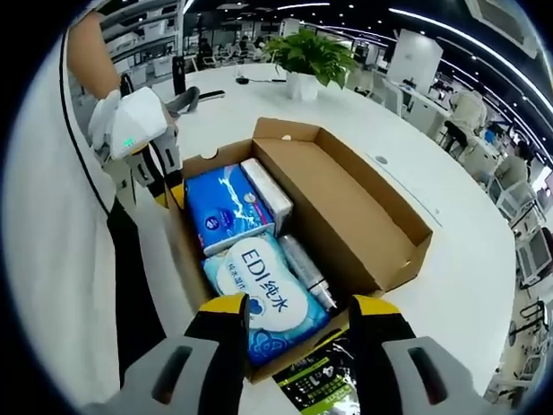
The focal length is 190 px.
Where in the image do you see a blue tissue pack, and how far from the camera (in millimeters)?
[222,207], 243 millimeters

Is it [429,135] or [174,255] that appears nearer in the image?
[174,255]

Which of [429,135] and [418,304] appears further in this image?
[429,135]

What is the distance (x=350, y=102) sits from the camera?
2.580 feet

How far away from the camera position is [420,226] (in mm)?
232

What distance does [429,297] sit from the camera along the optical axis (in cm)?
22.4

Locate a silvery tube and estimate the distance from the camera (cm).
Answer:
(305, 263), 23.2 cm

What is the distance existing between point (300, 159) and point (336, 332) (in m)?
0.250

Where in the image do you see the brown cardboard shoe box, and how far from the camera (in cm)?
(349,186), 29.3 cm

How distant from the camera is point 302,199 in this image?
9.06 inches

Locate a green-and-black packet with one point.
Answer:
[318,384]

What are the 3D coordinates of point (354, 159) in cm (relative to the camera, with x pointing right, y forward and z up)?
(14.1, 31.7, 9.0)

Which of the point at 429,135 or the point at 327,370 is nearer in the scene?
the point at 327,370

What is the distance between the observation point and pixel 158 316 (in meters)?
0.196

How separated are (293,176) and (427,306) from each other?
317 mm

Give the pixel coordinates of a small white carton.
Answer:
[269,193]

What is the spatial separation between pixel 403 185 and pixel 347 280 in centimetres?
35.2

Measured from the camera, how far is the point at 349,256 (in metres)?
0.182

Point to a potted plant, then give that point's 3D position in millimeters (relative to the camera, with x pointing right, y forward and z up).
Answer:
(306, 56), at (93, 513, 542)

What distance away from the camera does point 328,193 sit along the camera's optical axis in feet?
0.833

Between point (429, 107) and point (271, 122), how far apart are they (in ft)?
10.425

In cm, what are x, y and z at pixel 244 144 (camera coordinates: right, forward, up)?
(-5.4, 29.4, 10.2)

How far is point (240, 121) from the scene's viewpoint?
0.534 metres
